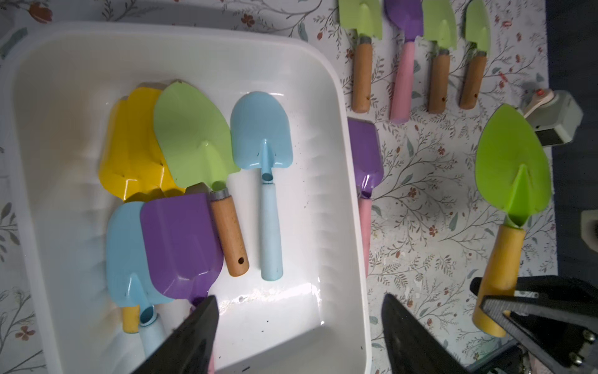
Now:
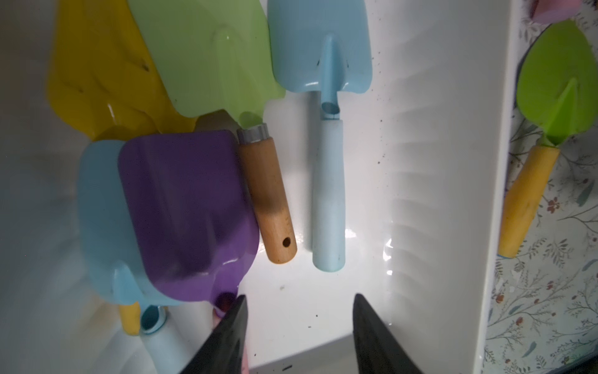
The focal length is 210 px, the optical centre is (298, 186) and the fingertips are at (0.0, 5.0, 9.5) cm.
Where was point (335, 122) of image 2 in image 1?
[269, 185]
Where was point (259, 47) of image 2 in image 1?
[225, 146]
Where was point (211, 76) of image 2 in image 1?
[196, 165]
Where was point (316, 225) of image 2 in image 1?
[262, 249]
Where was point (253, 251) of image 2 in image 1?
[219, 269]
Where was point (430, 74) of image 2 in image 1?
[329, 154]
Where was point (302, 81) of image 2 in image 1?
[249, 163]
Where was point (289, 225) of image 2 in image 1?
[243, 249]
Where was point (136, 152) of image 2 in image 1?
[150, 208]
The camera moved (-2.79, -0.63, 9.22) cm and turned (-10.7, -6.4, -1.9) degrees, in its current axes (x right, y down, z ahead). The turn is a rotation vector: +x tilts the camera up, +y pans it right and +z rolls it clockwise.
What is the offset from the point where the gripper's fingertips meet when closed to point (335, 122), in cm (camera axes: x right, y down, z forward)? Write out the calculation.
Same point in image 1: (269, 185)
Lens distortion: small
Without the rotation = (269, 185) rotated by (10.7, 6.4, 1.9) degrees = (293, 145)
Disparity in x = 293 - 335 = -42 px
Pixels from centre = 293 - 298 = -5 px
Depth = (focal length · move right - pixels from centre · move ahead) / disparity = (210 · (-2.79) - (-5) · 9.22) / (-42) = (-585.9 - (-46.1)) / (-42) = -539.8 / (-42) = 12.9 cm
Right of the camera ≈ 2.3 cm
Down from the camera ≈ -3.7 cm
Offset = (right, down, depth) - fingertips = (2.3, -3.7, 12.9) - (0.0, 5.0, 9.5) = (2.3, -8.7, 3.4) cm
Between the fingers? no
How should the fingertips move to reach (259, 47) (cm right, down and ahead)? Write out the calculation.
Same point in image 1: (225, 146)
Lens distortion: small
Without the rotation = (225, 146) rotated by (10.7, 6.4, 1.9) degrees = (249, 103)
Disparity in y = 103 - 47 = 56 px
Pixels from centre = 103 - 186 = -83 px
Depth = (focal length · move down - pixels from centre · move ahead) / disparity = (210 · (-0.63) - (-83) · 9.22) / 56 = (-132.3 - (-765.26)) / 56 = 632.96 / 56 = 11.3 cm
Right of the camera ≈ -2.1 cm
Down from the camera ≈ -7.0 cm
Offset = (right, down, depth) - fingertips = (-2.1, -7.0, 11.3) - (0.0, 5.0, 9.5) = (-2.1, -12.0, 1.8) cm
Between the fingers? no
